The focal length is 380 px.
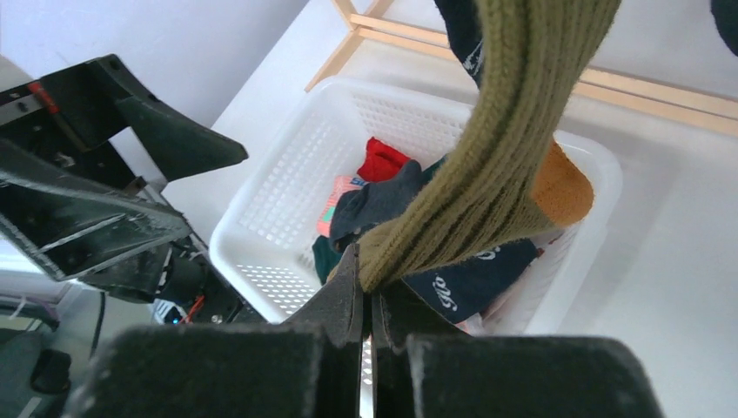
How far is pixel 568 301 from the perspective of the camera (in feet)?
0.80

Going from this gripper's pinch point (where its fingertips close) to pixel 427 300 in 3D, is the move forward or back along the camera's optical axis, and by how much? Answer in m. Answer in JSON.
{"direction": "forward", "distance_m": 0.162}

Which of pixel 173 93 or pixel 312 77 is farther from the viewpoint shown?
pixel 173 93

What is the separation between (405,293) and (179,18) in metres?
0.76

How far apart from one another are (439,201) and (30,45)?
74.2 centimetres

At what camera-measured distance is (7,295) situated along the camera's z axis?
654mm

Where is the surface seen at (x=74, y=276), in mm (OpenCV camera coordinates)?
(-171, 39, 213)

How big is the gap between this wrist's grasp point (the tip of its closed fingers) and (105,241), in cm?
16.7

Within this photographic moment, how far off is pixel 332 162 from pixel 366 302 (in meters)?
0.42

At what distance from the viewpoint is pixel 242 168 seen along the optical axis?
0.63 meters

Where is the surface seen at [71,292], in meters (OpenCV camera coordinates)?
(-0.563, 0.155, 0.695)

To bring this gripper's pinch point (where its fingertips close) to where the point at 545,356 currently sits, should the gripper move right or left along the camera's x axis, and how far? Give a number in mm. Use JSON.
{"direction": "right", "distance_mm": 17}

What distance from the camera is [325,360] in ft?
0.12

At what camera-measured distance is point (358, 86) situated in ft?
1.39

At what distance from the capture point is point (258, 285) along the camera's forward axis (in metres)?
0.39

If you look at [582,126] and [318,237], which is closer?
[582,126]

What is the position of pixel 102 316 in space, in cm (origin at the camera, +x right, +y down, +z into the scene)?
(-45.5, 18.1, 62.6)

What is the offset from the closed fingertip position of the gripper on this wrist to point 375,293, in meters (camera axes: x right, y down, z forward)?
(0.002, 0.005, -0.054)

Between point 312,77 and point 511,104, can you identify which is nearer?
point 511,104

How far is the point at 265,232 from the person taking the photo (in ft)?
1.52

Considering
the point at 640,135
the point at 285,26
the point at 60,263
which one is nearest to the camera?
the point at 60,263

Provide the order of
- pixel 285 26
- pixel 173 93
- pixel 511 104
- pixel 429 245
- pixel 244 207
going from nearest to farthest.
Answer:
1. pixel 511 104
2. pixel 429 245
3. pixel 244 207
4. pixel 173 93
5. pixel 285 26

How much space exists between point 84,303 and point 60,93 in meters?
0.58

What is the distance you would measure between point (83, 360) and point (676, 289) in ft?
2.60

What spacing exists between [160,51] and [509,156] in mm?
764

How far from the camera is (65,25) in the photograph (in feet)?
1.86

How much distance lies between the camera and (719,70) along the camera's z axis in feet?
1.17
